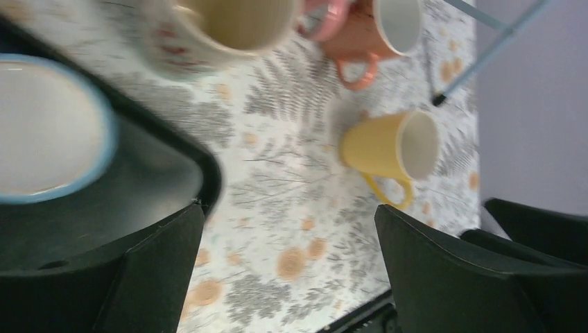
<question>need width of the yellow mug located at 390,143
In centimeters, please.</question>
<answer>Best guess: 11.2 centimeters.</answer>
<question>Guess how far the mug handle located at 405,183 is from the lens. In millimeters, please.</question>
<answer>I'd say 348 millimeters.</answer>
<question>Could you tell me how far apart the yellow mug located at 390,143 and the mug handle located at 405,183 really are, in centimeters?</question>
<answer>~5.6 centimeters</answer>
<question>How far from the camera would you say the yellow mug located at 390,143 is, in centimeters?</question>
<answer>It's roughly 32.4 centimeters from the lens.</answer>
